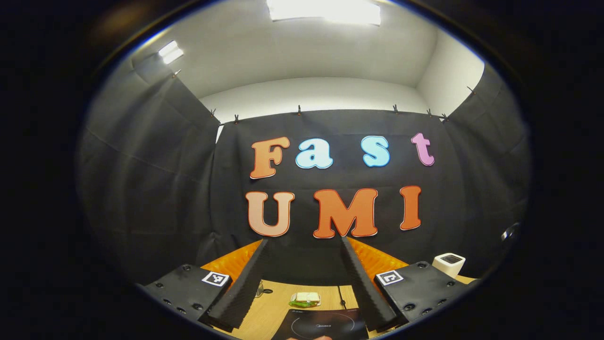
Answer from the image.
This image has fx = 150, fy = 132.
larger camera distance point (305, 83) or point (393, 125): Point (305, 83)
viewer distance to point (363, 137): 91.5cm
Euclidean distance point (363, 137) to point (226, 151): 99.8cm
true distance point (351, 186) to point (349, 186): 1.1cm
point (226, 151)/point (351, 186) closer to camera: Point (351, 186)
